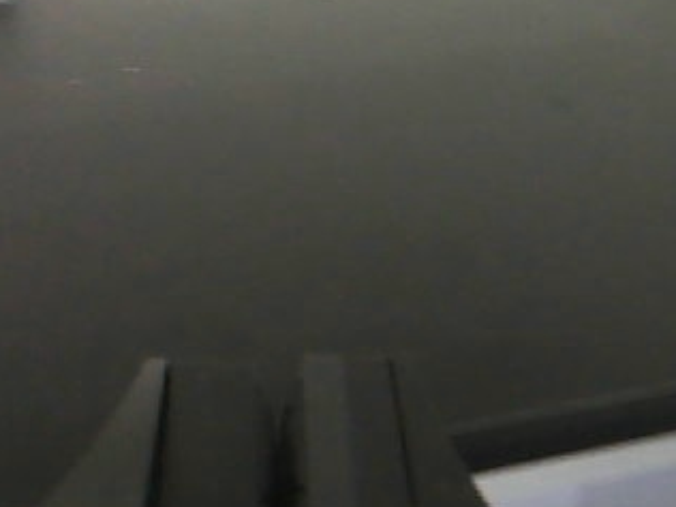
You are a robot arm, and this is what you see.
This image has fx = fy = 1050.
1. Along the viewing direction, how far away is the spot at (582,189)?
0.621m
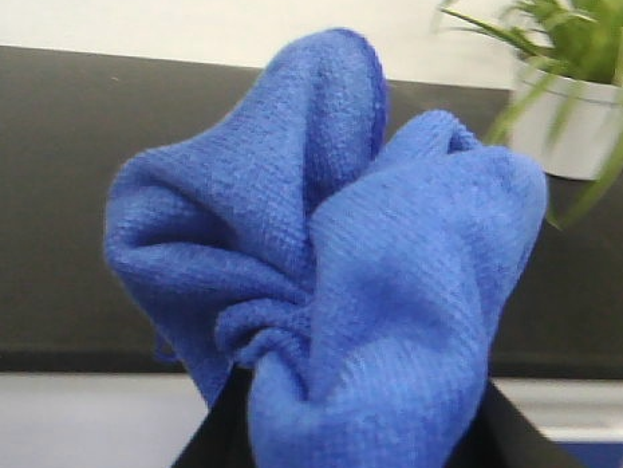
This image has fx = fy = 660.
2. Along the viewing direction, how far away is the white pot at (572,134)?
0.809m
